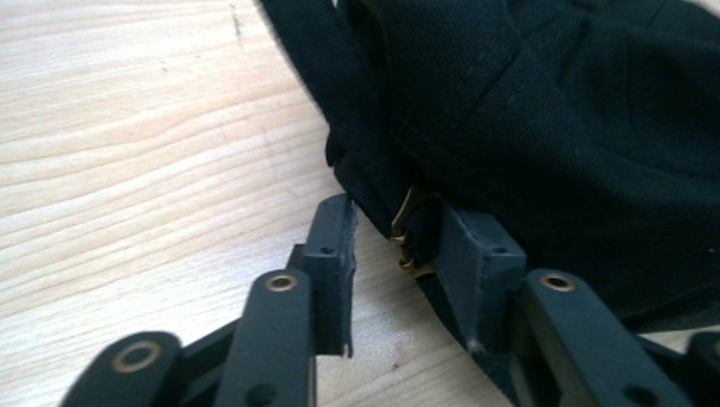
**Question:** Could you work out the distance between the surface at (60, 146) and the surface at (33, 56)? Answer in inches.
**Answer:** Around 2.7 inches, point to point.

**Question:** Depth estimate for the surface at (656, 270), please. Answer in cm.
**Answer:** It's about 11.1 centimetres away.

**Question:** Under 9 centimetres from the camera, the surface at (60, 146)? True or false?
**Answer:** false

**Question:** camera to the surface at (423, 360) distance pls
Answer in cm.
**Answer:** 13.2 centimetres or so.

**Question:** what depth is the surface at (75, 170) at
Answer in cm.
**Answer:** Roughly 16.6 centimetres from the viewpoint.

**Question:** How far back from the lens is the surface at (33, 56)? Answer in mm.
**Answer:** Its depth is about 198 millimetres.

